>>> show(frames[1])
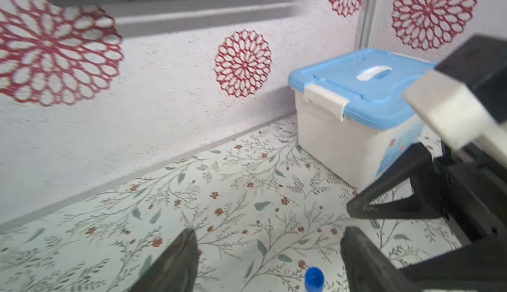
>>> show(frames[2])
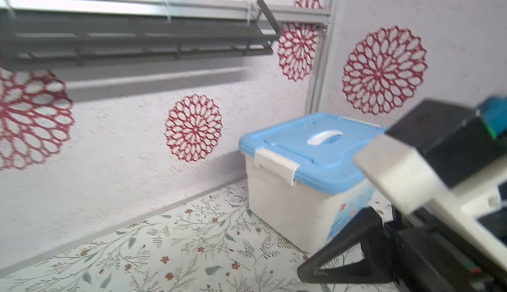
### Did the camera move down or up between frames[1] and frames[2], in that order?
Up.

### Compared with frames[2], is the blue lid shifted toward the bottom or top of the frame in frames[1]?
Top.

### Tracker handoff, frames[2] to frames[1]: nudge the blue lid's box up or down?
Up.

